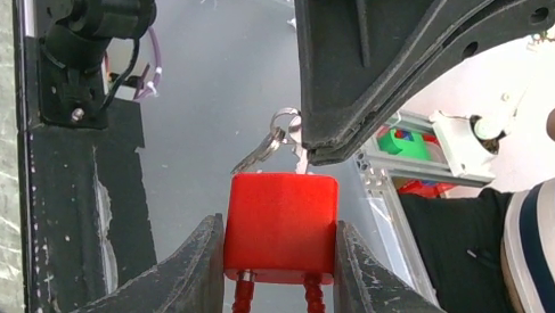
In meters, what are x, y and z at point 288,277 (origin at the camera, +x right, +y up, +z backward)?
(0.003, -0.035, -0.143)

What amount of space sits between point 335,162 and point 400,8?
0.063 metres

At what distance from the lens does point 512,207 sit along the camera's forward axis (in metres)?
1.070

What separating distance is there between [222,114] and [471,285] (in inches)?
24.46

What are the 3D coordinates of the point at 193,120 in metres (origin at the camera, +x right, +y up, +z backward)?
(-0.111, 0.048, -0.662)

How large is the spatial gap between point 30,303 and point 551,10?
0.452 metres

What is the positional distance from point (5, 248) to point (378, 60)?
1.351ft

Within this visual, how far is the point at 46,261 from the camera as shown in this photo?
0.464m

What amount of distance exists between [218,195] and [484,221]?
0.727 meters

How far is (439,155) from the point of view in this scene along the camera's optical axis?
1.010m

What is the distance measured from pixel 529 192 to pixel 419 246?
0.338m

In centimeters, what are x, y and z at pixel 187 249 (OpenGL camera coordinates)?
(-2.1, -2.2, -11.4)

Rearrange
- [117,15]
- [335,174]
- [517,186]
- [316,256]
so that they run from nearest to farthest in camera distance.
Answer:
[316,256] < [117,15] < [335,174] < [517,186]

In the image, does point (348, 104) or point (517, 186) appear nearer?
point (348, 104)

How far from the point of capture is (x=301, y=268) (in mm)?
137

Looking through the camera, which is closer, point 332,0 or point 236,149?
point 332,0

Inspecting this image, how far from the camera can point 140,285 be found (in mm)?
94

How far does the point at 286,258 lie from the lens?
13.8 cm

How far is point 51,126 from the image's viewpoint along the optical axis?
1.761ft

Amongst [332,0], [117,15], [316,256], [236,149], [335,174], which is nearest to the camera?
[316,256]

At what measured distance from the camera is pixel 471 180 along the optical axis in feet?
3.361

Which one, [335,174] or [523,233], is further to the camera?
[523,233]

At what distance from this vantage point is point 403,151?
3.058 ft
